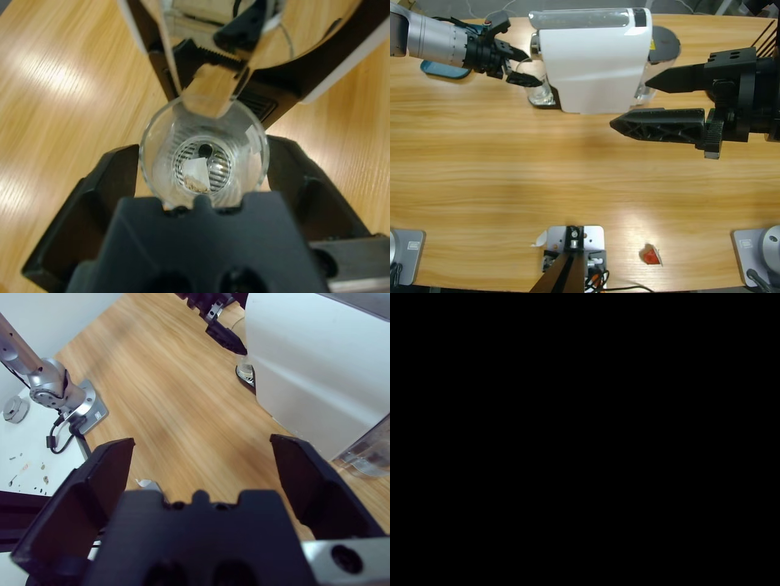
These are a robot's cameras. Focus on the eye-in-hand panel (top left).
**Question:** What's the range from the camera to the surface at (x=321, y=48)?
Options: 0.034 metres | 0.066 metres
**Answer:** 0.066 metres

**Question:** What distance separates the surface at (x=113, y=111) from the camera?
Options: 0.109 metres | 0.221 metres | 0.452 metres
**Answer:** 0.221 metres

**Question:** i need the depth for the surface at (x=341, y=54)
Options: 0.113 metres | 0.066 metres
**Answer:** 0.066 metres

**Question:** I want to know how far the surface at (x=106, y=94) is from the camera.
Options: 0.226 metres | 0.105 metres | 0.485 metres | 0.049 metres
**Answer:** 0.226 metres

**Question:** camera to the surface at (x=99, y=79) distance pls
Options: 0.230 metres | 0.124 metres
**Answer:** 0.230 metres

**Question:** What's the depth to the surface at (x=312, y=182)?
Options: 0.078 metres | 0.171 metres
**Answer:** 0.078 metres

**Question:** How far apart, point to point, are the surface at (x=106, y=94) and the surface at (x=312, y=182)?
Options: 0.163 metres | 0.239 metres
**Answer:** 0.239 metres

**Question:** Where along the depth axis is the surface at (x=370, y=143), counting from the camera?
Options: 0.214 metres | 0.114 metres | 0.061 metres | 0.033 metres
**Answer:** 0.214 metres

